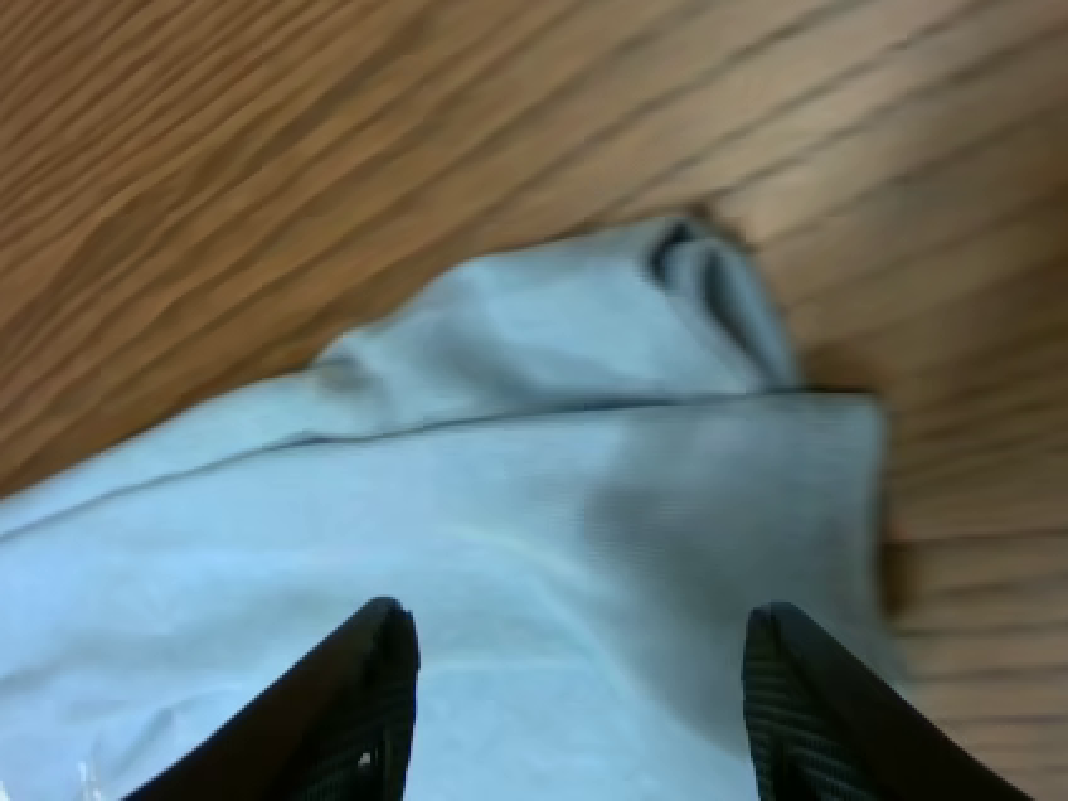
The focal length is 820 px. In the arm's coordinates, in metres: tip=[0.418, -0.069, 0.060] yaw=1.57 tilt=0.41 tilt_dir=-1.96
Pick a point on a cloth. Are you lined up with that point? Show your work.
Cloth: pixel (552, 462)
Going straight down, the gripper lands at: (705, 445)
Offset right in the picture ~ -0.030 m
Offset up in the picture ~ -0.008 m
Picture right, in the arm's axes = (cos(yaw), sin(yaw)) = (cos(1.57), sin(1.57)) = (0.001, 1.000)
Picture up, in the arm's axes = (-sin(yaw), cos(yaw)) = (-1.000, 0.001)
Move = offset right * picture right + offset up * picture up = -0.030 * (0.001, 1.000) + (-0.008) * (-1.000, 0.001) = (0.008, -0.030) m
Target = tip + move = (0.418, -0.069) + (0.008, -0.030) = (0.426, -0.099) m
Length of the move = sqrt(0.008**2 + (-0.030)**2) = 0.031 m
Lined up (within 0.02 m)? 0.031 >= 0.02, so no
